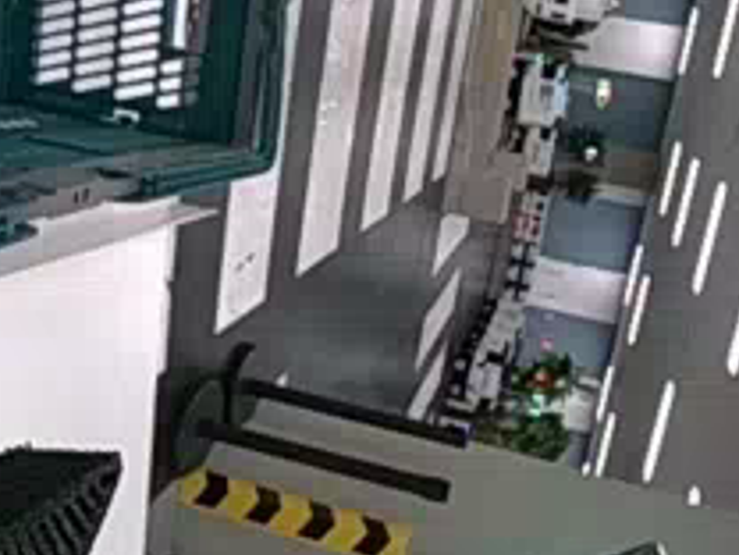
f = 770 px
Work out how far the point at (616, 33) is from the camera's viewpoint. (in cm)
approximately 1281.3 cm
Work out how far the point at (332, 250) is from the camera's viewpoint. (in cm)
approximately 381.7 cm
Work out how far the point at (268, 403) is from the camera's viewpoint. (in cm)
approximately 337.0 cm
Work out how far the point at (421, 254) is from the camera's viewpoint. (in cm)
approximately 628.4 cm
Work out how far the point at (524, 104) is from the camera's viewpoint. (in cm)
approximately 891.1 cm
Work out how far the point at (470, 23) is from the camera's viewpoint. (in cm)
approximately 602.1 cm
